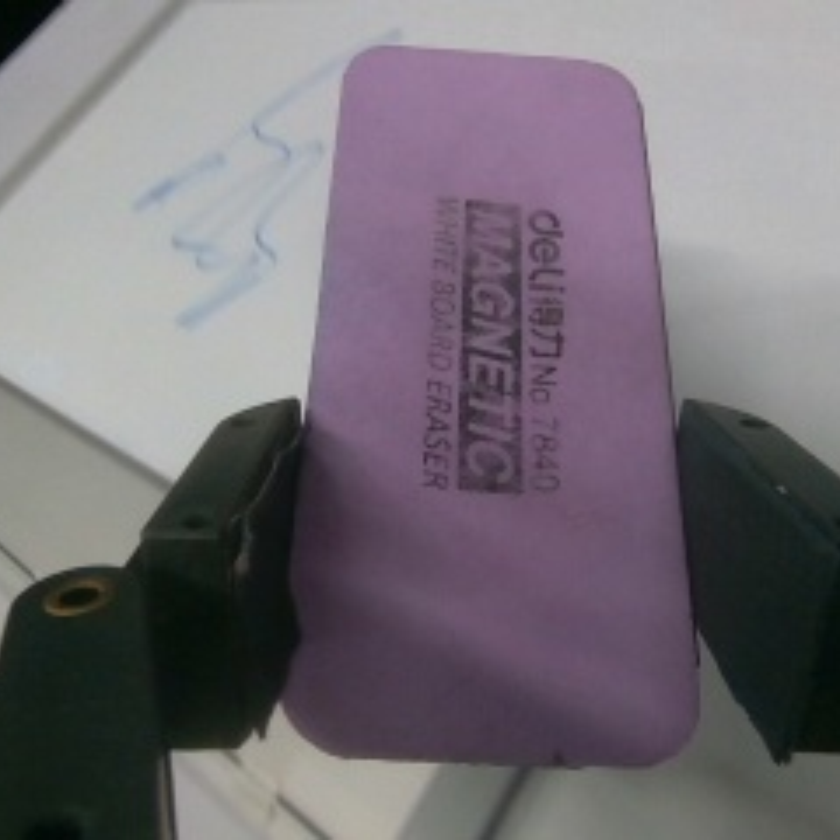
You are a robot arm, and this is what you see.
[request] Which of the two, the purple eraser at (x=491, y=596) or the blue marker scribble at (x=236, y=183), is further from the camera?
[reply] The blue marker scribble.
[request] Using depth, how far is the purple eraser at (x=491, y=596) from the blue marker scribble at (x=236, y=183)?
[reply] 26.0 cm.
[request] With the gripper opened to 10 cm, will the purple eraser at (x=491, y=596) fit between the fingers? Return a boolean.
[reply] True
